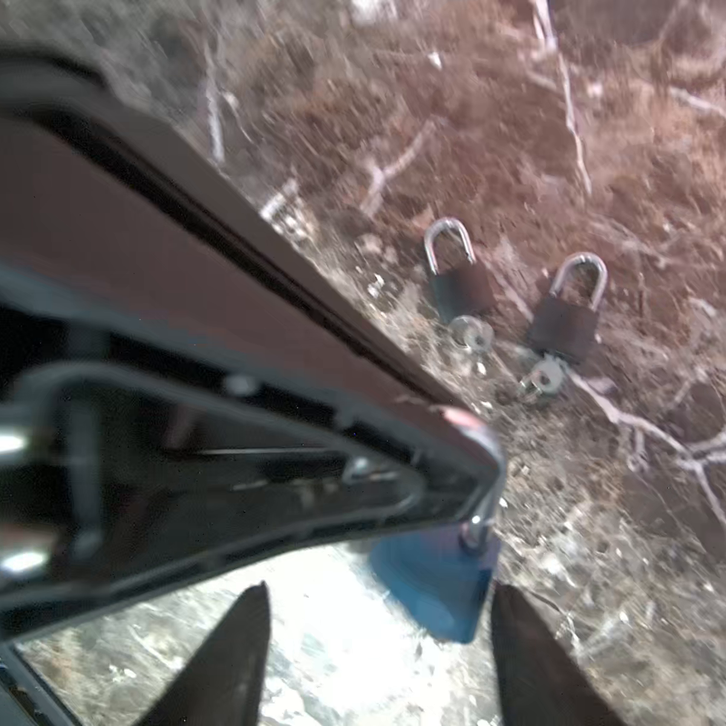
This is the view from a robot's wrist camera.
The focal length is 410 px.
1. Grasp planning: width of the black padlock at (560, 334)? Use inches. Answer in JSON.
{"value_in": 1.2}
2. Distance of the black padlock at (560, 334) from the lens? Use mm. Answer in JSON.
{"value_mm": 223}
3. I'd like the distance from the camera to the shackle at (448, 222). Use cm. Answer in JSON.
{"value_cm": 24.5}
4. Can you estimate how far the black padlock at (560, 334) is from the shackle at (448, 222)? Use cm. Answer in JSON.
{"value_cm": 9.0}
